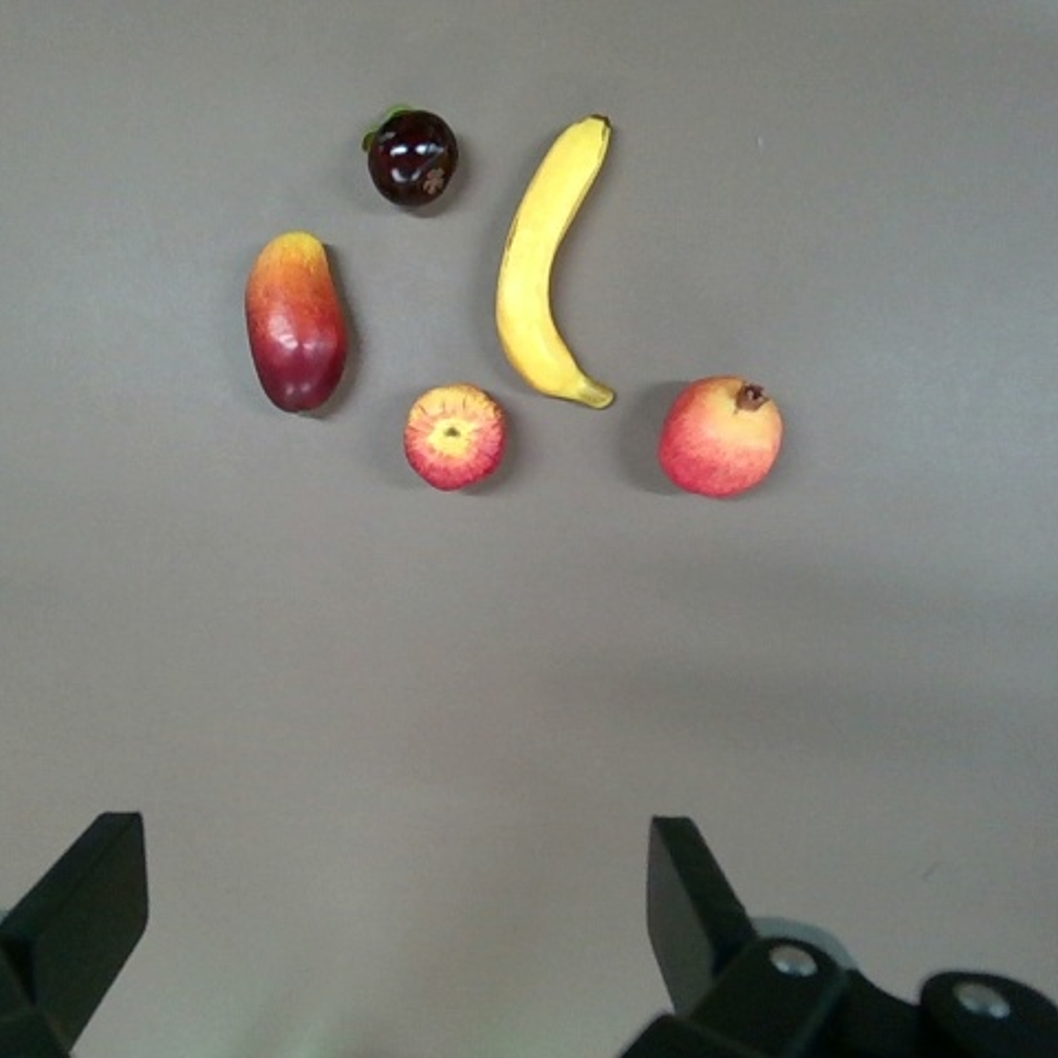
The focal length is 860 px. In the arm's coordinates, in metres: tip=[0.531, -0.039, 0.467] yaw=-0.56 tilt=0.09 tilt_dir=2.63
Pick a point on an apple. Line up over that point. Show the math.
Apple: at (719, 441)
Where the gripper would land: (497, 562)
Error right in the image ≈ 0.144 m
Error up in the image ≈ 0.085 m
Image right, in the arm's axes = (cos(yaw), sin(yaw)) = (cos(-0.56), sin(-0.56)) = (0.847, -0.531)
Image up, in the arm's axes = (-sin(yaw), cos(yaw)) = (0.531, 0.847)
Move = error right × image right + error up × image up = 0.144 × (0.847, -0.531) + 0.085 × (0.531, 0.847) = (0.167, -0.004) m
New position = tip + move = (0.531, -0.039) + (0.167, -0.004) = (0.698, -0.043) m
Length of the move = √(0.167² + (-0.004)²) = 0.167 m
Lined up before moving (within 0.02 m)? 0.167 ≥ 0.02, so no
